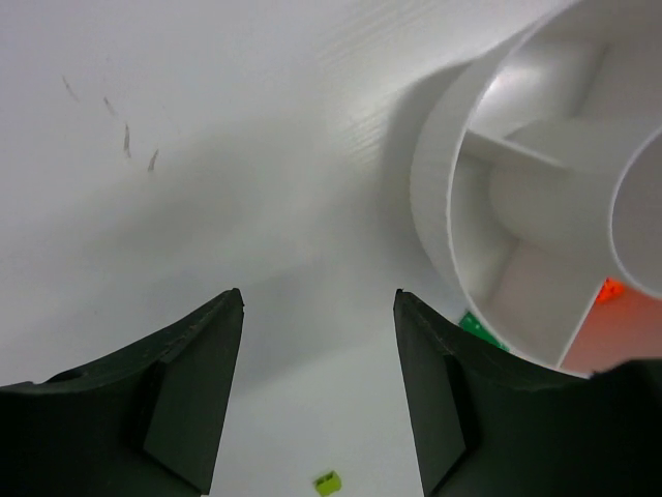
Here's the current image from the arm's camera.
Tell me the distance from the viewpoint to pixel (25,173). 0.226 meters.
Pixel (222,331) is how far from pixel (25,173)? 0.185 meters.
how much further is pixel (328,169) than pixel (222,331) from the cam 0.106 meters.
